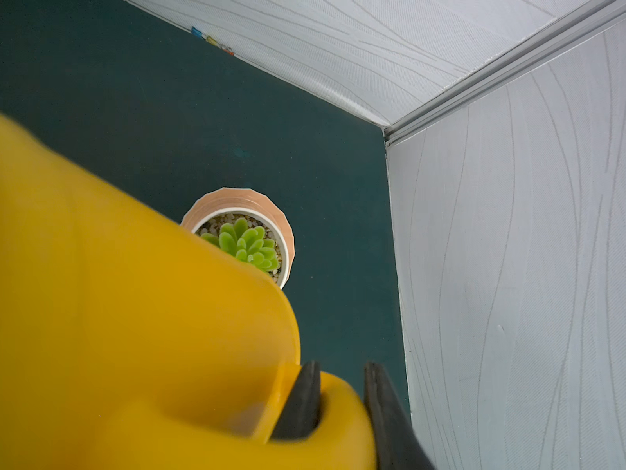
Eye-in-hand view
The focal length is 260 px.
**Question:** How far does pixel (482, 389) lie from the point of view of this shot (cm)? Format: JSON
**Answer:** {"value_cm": 42.0}

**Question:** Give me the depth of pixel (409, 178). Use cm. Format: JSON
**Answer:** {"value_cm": 56.1}

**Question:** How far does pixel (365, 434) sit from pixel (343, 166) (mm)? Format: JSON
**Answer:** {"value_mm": 444}

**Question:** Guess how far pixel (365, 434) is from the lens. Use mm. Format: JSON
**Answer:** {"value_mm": 63}

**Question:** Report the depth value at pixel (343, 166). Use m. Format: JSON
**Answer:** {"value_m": 0.474}

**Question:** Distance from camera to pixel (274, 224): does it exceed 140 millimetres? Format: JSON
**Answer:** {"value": true}

